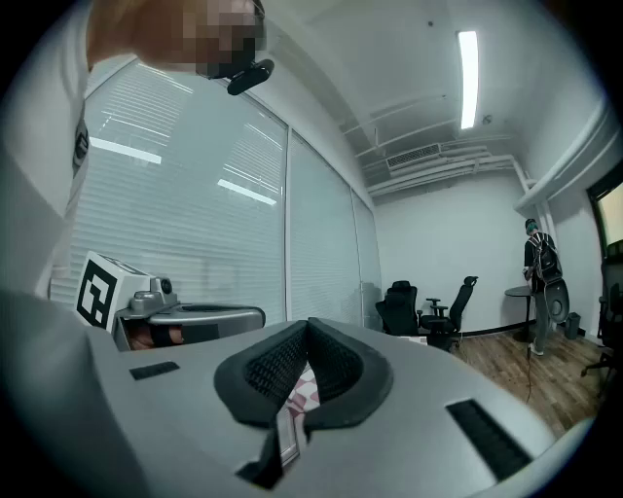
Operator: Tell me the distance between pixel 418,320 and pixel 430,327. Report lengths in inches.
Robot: 14.5 in
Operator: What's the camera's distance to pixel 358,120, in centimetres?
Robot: 163.7 cm
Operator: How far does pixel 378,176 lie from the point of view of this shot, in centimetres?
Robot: 252.5 cm
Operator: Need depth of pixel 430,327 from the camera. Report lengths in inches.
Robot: 58.2 in
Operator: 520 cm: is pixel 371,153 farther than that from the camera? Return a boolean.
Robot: false
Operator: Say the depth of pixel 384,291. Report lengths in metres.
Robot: 2.469 m
